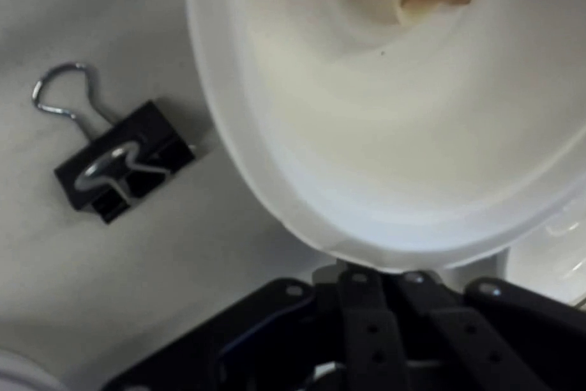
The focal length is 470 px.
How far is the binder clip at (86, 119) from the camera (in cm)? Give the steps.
Actual size ≈ 4.0 cm
Endpoints: (48, 71), (146, 196)
Size in pixels = √((146 − 48)² + (196 − 71)²) = 159 px
Depth = focal length × actual size / size in pixels = 470 × 4.0 / 159 = 11.8 cm
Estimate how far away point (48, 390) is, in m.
0.138
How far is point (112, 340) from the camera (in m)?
0.162
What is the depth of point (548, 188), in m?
0.131
